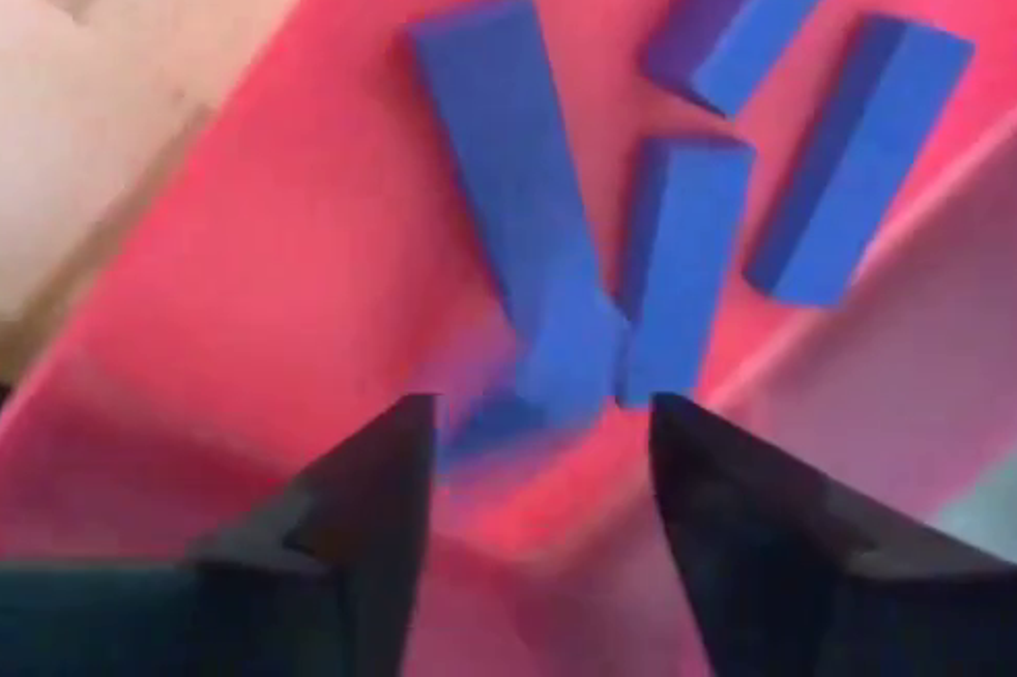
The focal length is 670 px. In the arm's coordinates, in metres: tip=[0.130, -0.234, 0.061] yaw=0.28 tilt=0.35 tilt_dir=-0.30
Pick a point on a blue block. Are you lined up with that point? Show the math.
Blue block: at (502, 201)
Spot straight below the gripper: (443, 244)
Offset right in the image ~ 0.009 m
Offset up in the image ~ 0.017 m
Image right, in the arm's axes = (cos(yaw), sin(yaw)) = (cos(0.28), sin(0.28)) = (0.961, 0.276)
Image up, in the arm's axes = (-sin(yaw), cos(yaw)) = (-0.276, 0.961)
Move = offset right * image right + offset up * image up = 0.009 * (0.961, 0.276) + 0.017 * (-0.276, 0.961) = (0.004, 0.019) m
Target = tip + move = (0.130, -0.234) + (0.004, 0.019) = (0.134, -0.215) m
Distance to move = sqrt(0.004**2 + 0.019**2) = 0.019 m
Lined up (within 0.02 m)? 0.019 < 0.02, so yes
